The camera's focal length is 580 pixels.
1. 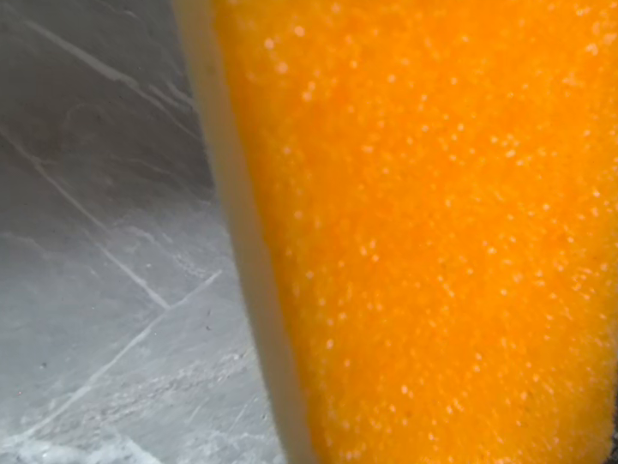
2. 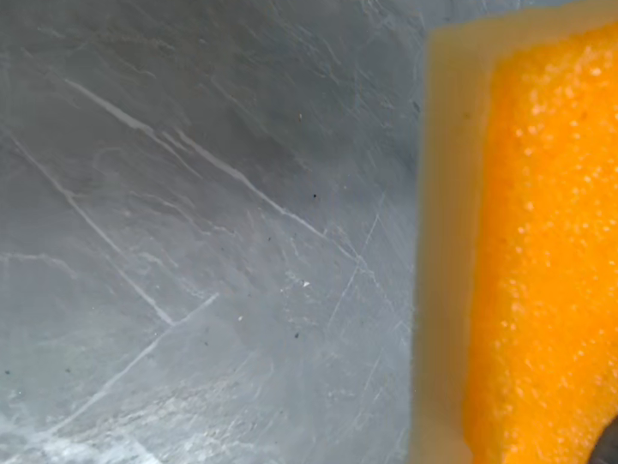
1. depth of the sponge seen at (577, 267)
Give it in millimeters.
about 100 mm
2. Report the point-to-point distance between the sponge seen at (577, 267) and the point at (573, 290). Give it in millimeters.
about 5 mm
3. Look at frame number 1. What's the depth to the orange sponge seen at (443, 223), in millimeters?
about 81 mm
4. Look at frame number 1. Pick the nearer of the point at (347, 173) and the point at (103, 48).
the point at (347, 173)
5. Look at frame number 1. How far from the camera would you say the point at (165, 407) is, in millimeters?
about 198 mm
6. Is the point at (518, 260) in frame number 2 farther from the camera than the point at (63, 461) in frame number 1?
nope
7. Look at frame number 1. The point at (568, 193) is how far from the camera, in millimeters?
about 93 mm
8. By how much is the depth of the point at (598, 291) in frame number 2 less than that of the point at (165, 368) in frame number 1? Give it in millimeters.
87 mm
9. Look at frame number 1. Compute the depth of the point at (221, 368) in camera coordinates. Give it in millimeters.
about 210 mm
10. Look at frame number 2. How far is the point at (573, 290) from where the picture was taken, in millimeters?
about 103 mm
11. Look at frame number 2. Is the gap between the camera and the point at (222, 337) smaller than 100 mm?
nope
